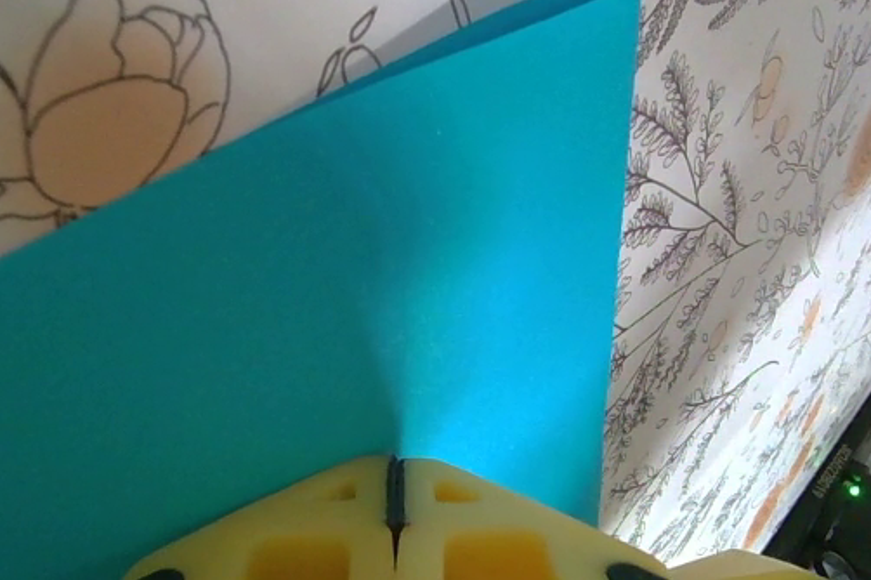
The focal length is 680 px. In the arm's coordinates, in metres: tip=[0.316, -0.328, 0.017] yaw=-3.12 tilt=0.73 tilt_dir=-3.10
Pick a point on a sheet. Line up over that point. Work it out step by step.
Sheet: pixel (342, 297)
Where the gripper would land: (384, 484)
Offset right in the picture ≈ -0.007 m
Offset up in the picture ≈ 0.034 m
Picture right, in the arm's axes = (cos(yaw), sin(yaw)) = (cos(-3.12), sin(-3.12)) = (-1.000, -0.022)
Picture up, in the arm's axes = (-sin(yaw), cos(yaw)) = (0.022, -1.000)
Move = offset right × picture right + offset up × picture up = -0.007 × (-1.000, -0.022) + 0.034 × (0.022, -1.000) = (0.008, -0.034) m
Goal = tip + move = (0.316, -0.328) + (0.008, -0.034) = (0.324, -0.362) m
Length of the move = √(0.008² + (-0.034)²) = 0.035 m
Lined up already (within 0.02 m)? 0.035 ≥ 0.02, so no
